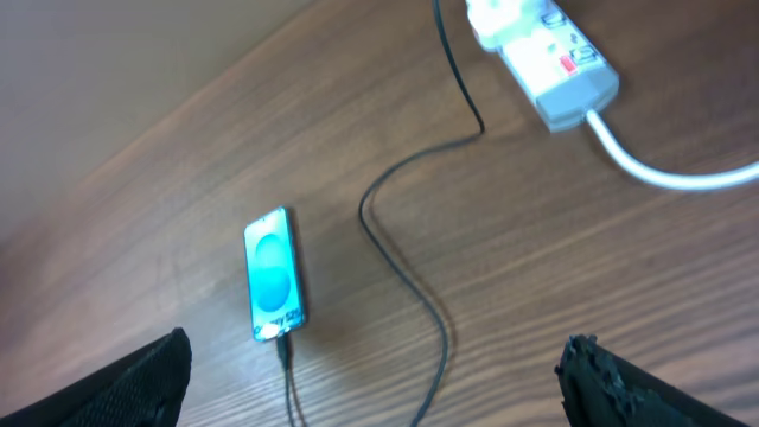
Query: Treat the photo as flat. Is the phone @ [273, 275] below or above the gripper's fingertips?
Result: The phone @ [273, 275] appears above the gripper's fingertips in the photo.
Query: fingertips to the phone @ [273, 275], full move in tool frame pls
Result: It's 11.9 centimeters left, 17.7 centimeters down and 29.6 centimeters forward in the gripper's frame.
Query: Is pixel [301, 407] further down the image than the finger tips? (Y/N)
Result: Y.
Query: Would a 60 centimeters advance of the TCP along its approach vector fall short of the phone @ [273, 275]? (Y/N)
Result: N
